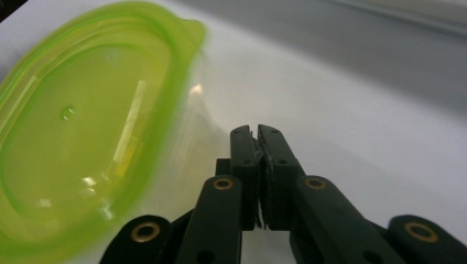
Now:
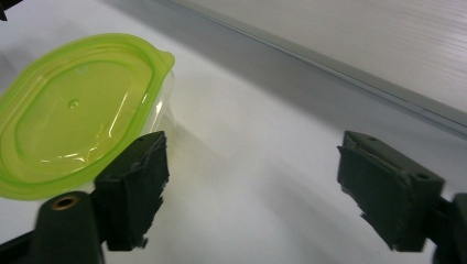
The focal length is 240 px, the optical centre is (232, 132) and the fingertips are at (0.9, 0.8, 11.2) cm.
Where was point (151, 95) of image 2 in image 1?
[172, 88]
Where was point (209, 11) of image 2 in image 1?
out of view
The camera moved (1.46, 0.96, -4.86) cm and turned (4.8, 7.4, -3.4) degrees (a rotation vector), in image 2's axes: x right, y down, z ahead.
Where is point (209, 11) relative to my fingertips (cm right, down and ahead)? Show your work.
Same point in image 1: out of view, so can't triangulate
Depth by eye ≈ 22.8 cm
Right of the camera = (x − centre x) × depth ÷ focal length = (209 − 232) × 22.8 ÷ 240 = -2.2 cm
Down from the camera = (y − centre y) × depth ÷ focal length = (11 − 132) × 22.8 ÷ 240 = -11.5 cm
From the fingertips = (right, down, depth) − fingertips = (-2.2, -11.5, 22.8) − (0.9, 0.8, 11.2) = (-3.1, -12.3, 11.6) cm
Between the fingers? no
